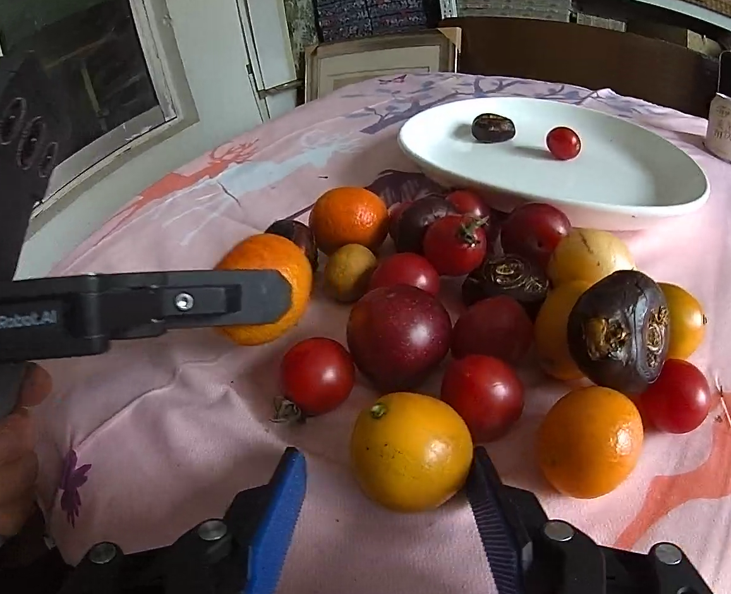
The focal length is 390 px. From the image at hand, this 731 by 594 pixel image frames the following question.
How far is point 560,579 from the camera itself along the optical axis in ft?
0.17

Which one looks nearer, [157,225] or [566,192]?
[566,192]

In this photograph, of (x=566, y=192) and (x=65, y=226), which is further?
(x=65, y=226)

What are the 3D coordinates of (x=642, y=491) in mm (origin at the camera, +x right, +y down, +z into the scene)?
(96, 63, 96)

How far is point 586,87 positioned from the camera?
3.191 feet

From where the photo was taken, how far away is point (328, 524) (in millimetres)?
108

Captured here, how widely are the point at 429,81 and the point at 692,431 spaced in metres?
0.71

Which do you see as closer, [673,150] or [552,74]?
[673,150]

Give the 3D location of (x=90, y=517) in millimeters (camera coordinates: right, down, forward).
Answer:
(-116, 84, 111)

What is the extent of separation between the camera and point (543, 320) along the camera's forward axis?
0.451ft

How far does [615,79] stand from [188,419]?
4.448 ft

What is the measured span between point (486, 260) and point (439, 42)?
1.31 m

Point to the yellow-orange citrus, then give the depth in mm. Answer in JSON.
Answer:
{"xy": [410, 450], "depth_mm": 97}

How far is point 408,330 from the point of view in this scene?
134mm

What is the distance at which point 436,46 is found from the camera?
1141 millimetres

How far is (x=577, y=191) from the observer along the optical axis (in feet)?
0.83

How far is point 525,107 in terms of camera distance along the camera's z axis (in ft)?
1.18

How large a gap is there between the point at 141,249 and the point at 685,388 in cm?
37.3
